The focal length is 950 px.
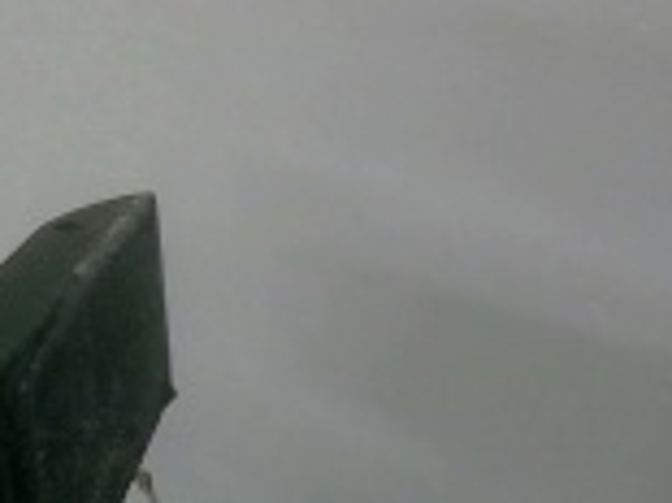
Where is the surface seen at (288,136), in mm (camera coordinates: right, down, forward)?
(-7, -17, 137)

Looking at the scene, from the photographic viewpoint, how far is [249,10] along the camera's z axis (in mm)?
148

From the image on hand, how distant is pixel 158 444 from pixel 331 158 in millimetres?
45

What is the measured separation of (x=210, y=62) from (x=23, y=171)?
0.108 ft

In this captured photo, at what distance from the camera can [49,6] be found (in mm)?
161

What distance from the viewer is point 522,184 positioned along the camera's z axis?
12.2 cm

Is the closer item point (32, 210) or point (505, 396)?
point (505, 396)

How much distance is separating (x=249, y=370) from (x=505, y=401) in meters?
0.03

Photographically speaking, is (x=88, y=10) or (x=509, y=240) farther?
(x=88, y=10)

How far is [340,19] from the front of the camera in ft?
0.47

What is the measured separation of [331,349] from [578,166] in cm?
4.0

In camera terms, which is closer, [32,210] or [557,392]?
[557,392]

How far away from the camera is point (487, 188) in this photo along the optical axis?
4.87 inches

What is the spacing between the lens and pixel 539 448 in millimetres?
109

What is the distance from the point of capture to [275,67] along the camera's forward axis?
142mm

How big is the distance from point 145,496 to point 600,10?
0.292ft

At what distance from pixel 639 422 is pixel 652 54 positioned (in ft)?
0.17

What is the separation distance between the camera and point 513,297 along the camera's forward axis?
0.12 m

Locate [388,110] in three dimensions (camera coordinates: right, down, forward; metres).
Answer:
(0.008, -0.020, 0.133)

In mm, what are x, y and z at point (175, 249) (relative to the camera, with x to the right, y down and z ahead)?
(-22, 0, 135)

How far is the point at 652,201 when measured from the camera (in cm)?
11.6
